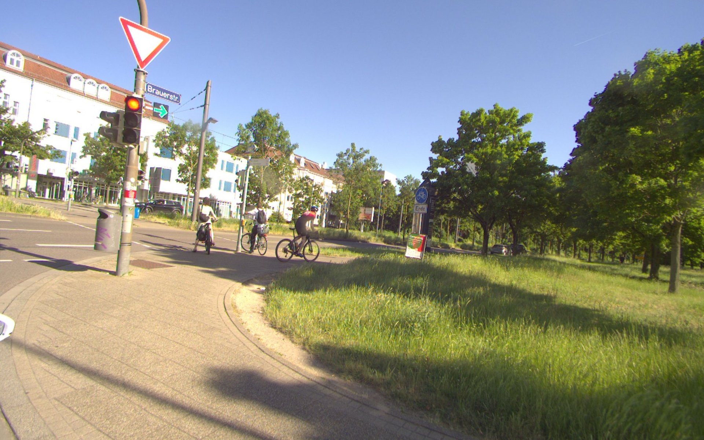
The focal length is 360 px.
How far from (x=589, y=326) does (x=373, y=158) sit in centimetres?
2830

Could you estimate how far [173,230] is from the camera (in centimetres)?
1996

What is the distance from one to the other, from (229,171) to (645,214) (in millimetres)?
59579

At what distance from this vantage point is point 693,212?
1561 centimetres

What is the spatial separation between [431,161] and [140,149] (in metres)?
21.9

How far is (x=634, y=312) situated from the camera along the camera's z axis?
8.96 m

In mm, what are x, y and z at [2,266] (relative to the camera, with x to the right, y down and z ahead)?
(-6223, 618, 6410)

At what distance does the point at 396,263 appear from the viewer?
34.6 ft

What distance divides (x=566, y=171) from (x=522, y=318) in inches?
876

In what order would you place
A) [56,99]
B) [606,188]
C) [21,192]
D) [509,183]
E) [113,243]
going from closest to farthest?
[113,243]
[606,188]
[509,183]
[21,192]
[56,99]

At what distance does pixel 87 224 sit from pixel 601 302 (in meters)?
19.8

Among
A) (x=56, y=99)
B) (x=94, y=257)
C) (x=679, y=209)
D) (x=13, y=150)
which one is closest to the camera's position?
(x=94, y=257)

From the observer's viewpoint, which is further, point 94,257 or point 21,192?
point 21,192

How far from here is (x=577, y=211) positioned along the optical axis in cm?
2830

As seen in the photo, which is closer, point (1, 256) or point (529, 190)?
point (1, 256)

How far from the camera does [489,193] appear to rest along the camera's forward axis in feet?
74.8

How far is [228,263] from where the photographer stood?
32.3 feet

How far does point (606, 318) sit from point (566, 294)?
9.74 ft

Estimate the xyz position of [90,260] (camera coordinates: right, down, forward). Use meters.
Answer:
(-5.79, 0.65, 7.94)

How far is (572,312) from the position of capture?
7554 mm

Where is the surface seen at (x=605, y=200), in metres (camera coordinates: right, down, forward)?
(11.27, -1.29, 16.21)

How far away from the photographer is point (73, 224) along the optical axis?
15.3 metres

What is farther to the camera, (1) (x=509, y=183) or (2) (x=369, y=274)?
(1) (x=509, y=183)
